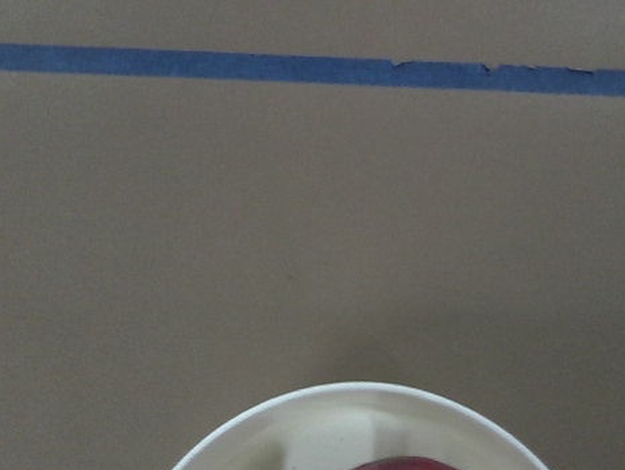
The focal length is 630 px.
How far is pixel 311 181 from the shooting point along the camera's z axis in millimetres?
210

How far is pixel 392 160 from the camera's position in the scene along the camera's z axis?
0.689 ft

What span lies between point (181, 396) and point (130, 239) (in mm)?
54

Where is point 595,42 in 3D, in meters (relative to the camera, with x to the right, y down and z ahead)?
(0.098, -0.067, 0.213)

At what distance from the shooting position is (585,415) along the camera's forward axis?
19.2 centimetres

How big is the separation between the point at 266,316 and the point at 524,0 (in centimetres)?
14.1

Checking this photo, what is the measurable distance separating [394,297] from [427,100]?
0.223ft

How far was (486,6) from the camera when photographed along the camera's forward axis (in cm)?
21.8

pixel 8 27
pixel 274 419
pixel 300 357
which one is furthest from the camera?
pixel 8 27

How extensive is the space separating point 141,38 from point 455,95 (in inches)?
4.29

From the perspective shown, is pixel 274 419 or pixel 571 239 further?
pixel 571 239

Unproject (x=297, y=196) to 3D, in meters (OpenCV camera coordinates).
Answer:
(-0.005, -0.013, 0.210)

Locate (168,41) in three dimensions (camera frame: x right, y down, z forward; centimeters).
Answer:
(-4.9, -6.6, 22.1)

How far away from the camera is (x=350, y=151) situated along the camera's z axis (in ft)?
0.69

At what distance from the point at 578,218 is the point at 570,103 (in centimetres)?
4.0

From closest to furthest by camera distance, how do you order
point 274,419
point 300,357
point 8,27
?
point 274,419
point 300,357
point 8,27

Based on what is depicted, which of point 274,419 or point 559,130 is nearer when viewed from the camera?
point 274,419

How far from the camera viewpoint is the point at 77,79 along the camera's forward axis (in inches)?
8.66

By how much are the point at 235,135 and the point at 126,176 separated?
0.04 m

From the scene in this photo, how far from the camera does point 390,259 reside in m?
0.20

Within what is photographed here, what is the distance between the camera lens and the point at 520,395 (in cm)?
19.5

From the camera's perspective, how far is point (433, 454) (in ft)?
0.58

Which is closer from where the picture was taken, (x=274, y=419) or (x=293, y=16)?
(x=274, y=419)
